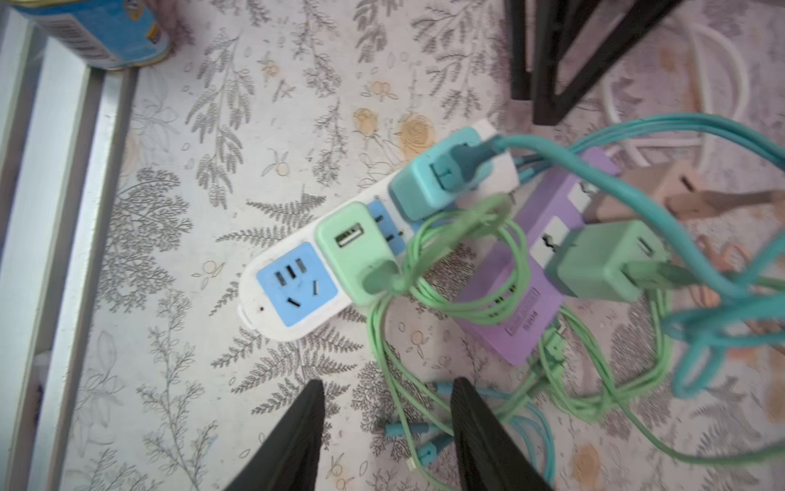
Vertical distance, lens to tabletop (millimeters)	193
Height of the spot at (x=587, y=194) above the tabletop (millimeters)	31
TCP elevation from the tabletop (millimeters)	98
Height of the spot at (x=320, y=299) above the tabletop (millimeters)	29
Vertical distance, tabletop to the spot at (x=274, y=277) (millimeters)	30
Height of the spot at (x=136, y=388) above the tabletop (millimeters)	0
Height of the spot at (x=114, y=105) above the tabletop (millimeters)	0
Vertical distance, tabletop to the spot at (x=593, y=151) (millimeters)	31
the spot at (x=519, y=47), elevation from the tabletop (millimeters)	60
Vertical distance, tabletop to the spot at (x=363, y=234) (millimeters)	75
